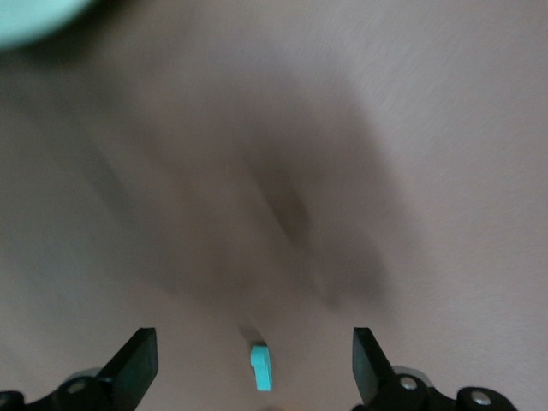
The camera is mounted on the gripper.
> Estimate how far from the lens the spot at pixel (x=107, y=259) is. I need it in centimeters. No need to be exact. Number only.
20
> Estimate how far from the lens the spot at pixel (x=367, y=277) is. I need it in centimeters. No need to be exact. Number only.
19
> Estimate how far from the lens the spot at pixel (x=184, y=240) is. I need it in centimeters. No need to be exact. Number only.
19
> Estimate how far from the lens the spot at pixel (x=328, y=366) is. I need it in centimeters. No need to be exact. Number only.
21
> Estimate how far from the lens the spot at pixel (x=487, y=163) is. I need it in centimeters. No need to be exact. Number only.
16
